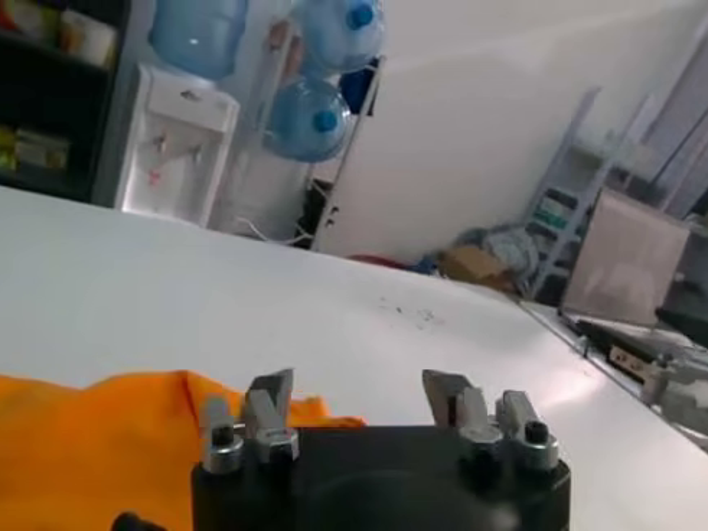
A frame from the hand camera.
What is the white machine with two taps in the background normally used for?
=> Dispensing drinking water
How far away does point 77,81 sit from the point where this was shot? In metres, please.
=> 1.54 meters.
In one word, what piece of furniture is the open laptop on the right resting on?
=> Table
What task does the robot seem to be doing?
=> It seems to be handling or getting ready to handle a piece of orange cloth on a white table.
I want to know how far point 557,110 is from the spot at 35,449. In metres, please.
=> 2.70 meters.
